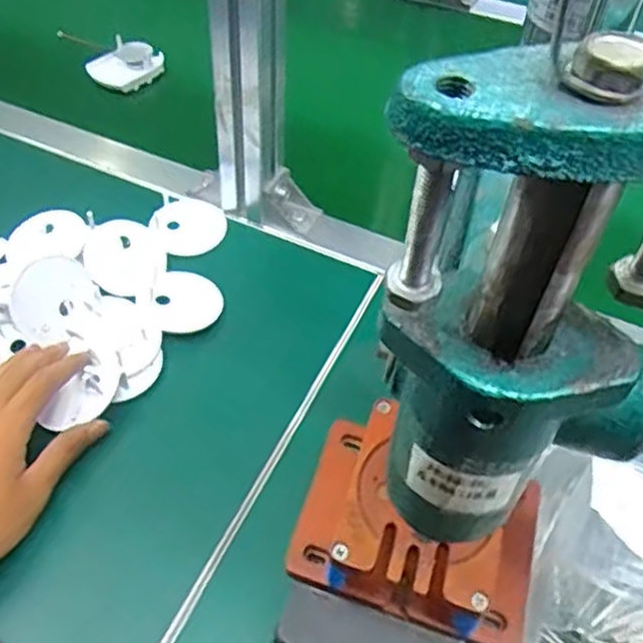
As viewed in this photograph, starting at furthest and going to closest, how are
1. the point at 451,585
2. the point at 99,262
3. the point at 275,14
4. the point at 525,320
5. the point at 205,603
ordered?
1. the point at 99,262
2. the point at 275,14
3. the point at 205,603
4. the point at 451,585
5. the point at 525,320

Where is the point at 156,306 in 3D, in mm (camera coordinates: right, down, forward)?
(-121, -12, 514)

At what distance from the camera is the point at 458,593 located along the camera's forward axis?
317mm

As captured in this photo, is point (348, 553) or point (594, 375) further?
point (348, 553)

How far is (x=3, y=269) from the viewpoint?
51.1cm

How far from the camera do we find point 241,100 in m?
0.492

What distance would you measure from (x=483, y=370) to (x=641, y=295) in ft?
0.138

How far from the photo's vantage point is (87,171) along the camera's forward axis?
825 millimetres

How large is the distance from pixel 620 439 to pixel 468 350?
0.068 metres

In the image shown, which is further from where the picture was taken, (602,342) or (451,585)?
(451,585)

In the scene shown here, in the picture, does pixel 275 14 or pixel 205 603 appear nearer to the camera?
pixel 205 603

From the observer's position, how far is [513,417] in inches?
7.50

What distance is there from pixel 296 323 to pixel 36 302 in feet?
0.597

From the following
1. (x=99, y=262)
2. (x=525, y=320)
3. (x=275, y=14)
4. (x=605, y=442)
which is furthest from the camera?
(x=99, y=262)

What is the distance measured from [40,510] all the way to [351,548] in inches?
8.01

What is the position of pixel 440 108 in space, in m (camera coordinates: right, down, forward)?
(0.022, -0.039, 0.130)

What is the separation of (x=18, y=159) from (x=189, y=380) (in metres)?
0.374

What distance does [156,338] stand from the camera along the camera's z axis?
19.61 inches

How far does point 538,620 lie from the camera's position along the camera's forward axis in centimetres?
40.7

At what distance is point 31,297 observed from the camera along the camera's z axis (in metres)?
0.473

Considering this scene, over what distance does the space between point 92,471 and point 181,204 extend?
0.783ft

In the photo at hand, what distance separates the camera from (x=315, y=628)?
0.348 meters

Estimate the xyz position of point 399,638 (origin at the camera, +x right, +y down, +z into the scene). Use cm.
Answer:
(3.6, 14.8, 35.0)
